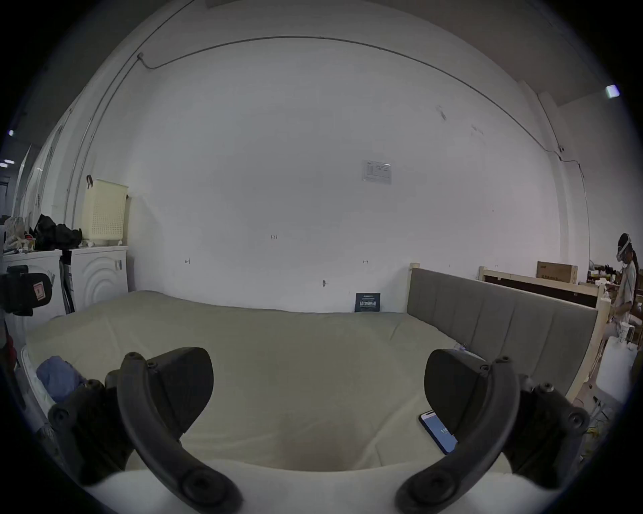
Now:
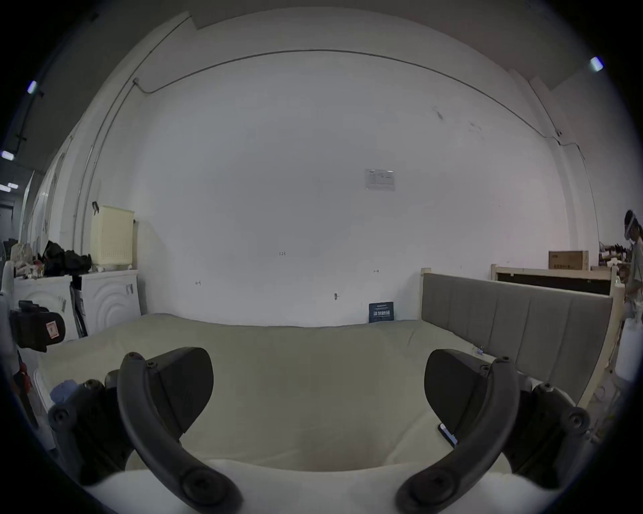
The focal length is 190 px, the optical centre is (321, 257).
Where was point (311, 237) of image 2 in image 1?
[304, 223]
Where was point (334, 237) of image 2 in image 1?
[326, 225]
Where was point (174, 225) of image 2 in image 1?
[167, 203]
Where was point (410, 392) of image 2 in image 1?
[392, 381]
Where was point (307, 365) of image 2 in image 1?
[292, 349]
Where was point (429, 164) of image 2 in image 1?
[427, 162]
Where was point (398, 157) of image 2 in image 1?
[397, 152]
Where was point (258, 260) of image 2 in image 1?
[249, 242]
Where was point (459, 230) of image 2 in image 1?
[451, 230]
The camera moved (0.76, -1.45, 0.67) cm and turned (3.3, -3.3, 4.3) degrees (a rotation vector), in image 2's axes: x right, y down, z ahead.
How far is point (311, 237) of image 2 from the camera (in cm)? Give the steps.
Same point in image 1: (304, 223)
Lens distortion: small
Corrected for the turn = (304, 223) rotated by (-3.3, 3.3, -4.3) degrees = (313, 235)
Disparity in x = 313 − 311 = 2 px, too small to triangulate
Depth ≈ 121.4 cm
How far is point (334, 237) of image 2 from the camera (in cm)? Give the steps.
Same point in image 1: (326, 225)
Lens distortion: small
Corrected for the turn = (326, 225) rotated by (-3.3, 3.3, -4.3) degrees = (335, 235)
Disparity in y = 235 − 237 = -2 px, too small to triangulate
Depth ≈ 121.9 cm
